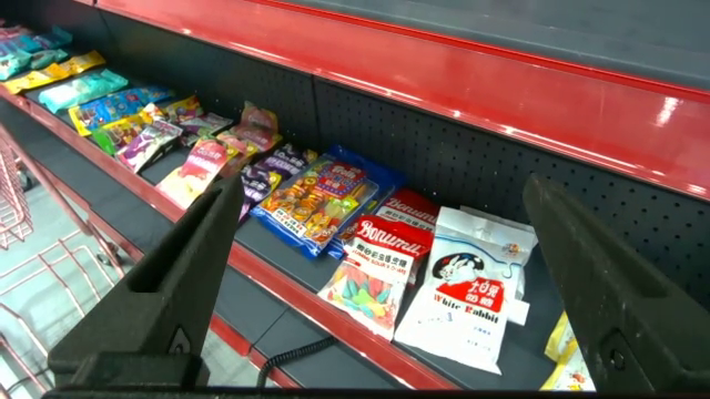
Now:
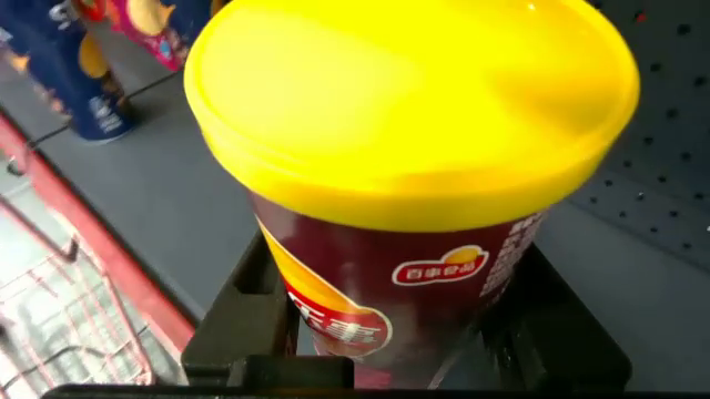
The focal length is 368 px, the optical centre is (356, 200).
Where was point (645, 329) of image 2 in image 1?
out of view
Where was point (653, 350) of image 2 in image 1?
out of view
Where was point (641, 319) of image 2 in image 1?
out of view
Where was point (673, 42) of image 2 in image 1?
out of view
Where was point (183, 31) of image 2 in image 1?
out of view
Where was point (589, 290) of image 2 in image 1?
out of view
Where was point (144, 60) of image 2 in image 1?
out of view
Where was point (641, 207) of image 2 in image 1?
out of view
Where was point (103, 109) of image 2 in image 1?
out of view
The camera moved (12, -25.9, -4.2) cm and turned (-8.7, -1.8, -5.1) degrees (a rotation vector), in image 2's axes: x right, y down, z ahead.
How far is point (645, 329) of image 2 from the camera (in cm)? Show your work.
Match in image 1: out of view, so can't triangulate
Depth ≈ 27.3 cm
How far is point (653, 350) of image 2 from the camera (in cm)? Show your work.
Match in image 1: out of view, so can't triangulate
Depth ≈ 26.4 cm
